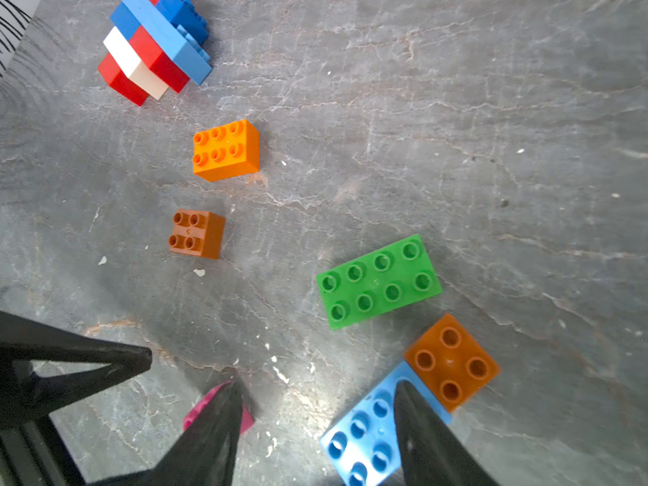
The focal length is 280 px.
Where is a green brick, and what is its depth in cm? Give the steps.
Location: (388, 279)
Edge pixels: (323, 304), (430, 262)
Size in the image = sqrt((430 - 323)**2 + (304 - 262)**2) = 115 px
True size ~ 6.3 cm
Distance = focal length * true size / size in the image = 280 * 6.3 / 115 = 15.3 cm
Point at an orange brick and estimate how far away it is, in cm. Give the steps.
Location: (456, 368)
Edge pixels: (426, 384), (475, 341)
Size in the image = sqrt((475 - 426)**2 + (384 - 341)**2) = 65 px
True size ~ 3.1 cm
Distance = focal length * true size / size in the image = 280 * 3.1 / 65 = 13.4 cm
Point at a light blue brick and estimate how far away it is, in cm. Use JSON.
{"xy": [360, 442], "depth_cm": 14.4}
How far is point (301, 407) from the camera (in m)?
0.177
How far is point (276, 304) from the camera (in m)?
0.194
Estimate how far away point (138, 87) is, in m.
0.266
